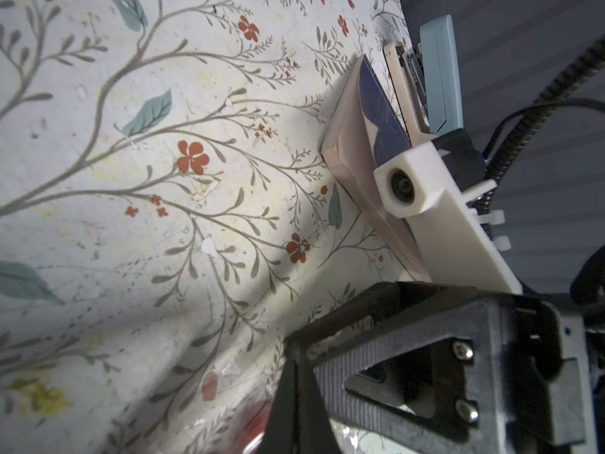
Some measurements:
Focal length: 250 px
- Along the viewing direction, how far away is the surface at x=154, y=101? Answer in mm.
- Around 106 mm.
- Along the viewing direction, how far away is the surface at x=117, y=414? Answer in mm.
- Around 84 mm.
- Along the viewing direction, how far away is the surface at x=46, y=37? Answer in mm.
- Around 83 mm.
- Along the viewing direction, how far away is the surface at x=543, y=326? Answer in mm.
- Around 98 mm.
